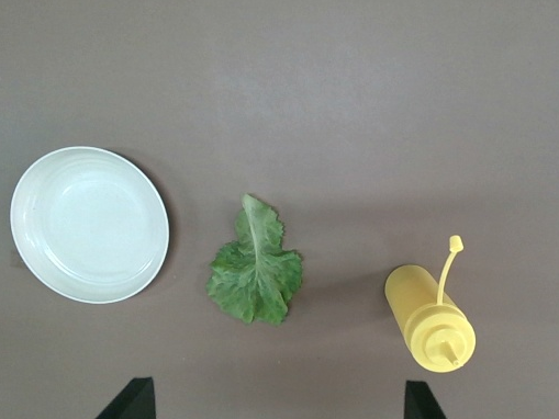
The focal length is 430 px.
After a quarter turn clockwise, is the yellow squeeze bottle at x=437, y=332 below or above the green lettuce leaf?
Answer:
below
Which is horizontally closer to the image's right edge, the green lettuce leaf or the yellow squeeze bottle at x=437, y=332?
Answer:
the yellow squeeze bottle
